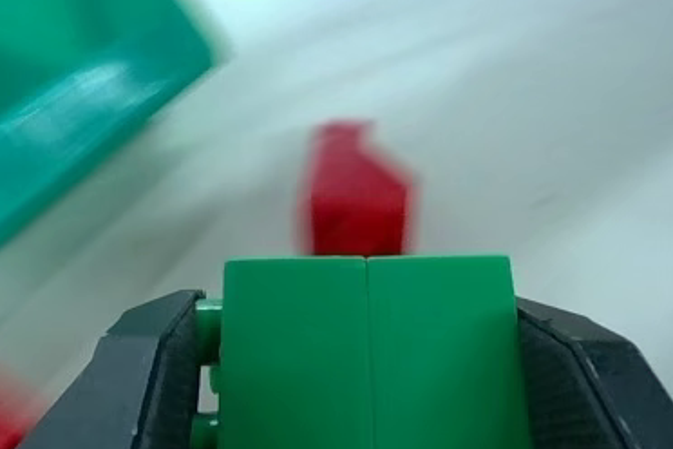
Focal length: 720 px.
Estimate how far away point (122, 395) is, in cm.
7.1
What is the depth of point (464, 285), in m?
0.10
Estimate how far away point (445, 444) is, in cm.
8.6
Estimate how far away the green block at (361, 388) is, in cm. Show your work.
Real size ≈ 3.9 cm
Opposite edges: (211, 391), (524, 386)
Size in pixels = √((524 - 211)² + (391 - 386)²) = 313 px
Distance = focal length · real size / size in pixels = 720 · 3.9 / 313 = 9.0 cm
